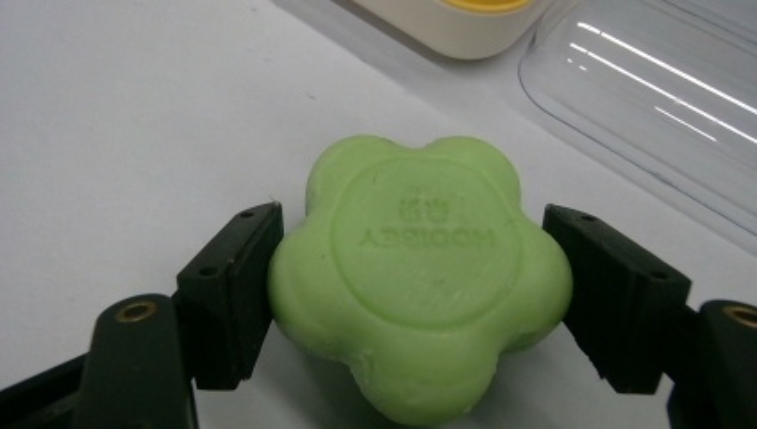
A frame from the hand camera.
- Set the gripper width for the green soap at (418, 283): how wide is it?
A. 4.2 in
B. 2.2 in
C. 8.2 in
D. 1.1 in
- B
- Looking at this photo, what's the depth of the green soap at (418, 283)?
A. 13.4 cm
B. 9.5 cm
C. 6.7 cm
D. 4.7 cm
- C
